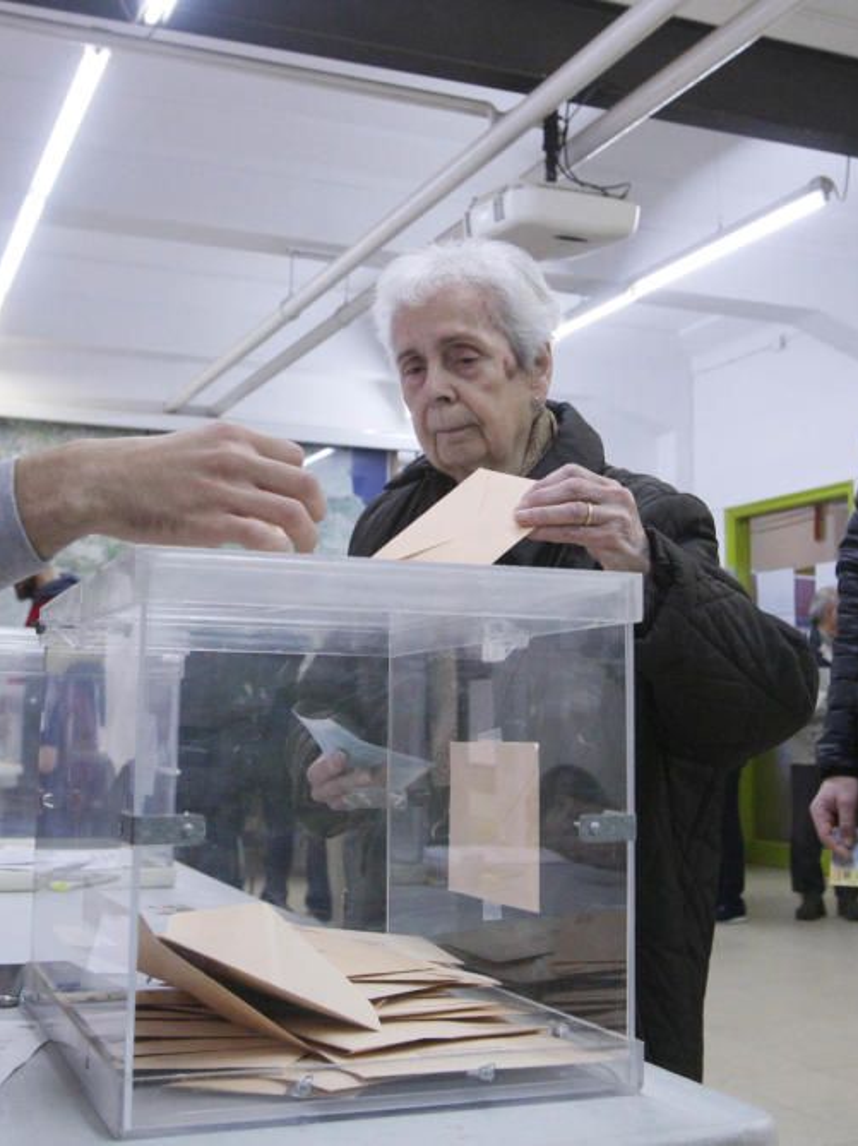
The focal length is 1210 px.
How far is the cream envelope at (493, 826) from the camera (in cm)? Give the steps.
Edge pixels: (493, 739), (493, 905)
Actual size: about 11.2 cm
Size in the image = 905 - 739 = 166 px
Distance from the camera = focal length * actual size / size in the image = 1210 * 11.2 / 166 = 81.6 cm
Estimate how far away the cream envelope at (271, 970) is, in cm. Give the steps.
Edge pixels: (170, 916), (379, 1025)
Actual size: about 13.7 cm
Size in the image = sqrt((379 - 170)^2 + (1025 - 916)^2) = 236 px
Distance from the camera = focal length * actual size / size in the image = 1210 * 13.7 / 236 = 70.2 cm
